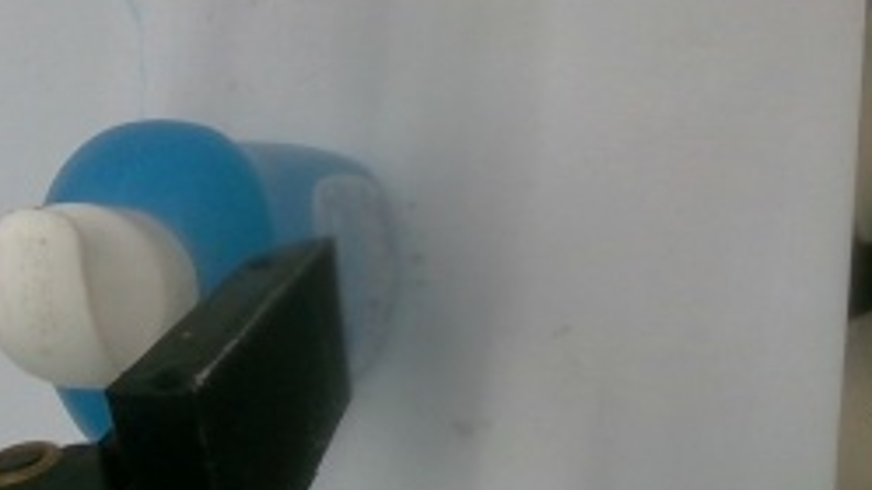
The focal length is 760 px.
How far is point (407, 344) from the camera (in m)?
0.322
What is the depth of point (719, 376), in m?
0.326
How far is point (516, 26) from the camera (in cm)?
31.4
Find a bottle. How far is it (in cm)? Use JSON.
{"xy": [173, 201], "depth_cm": 14.8}
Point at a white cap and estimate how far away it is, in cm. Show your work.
Position in the image: (92, 271)
Endpoints: (92, 208), (92, 386)
Span in the image = 386 - 208 = 178 px
Physical span ≈ 3.1 cm
Distance from the camera = focal length * physical span / span in the image = 760 * 3.1 / 178 = 13.2 cm
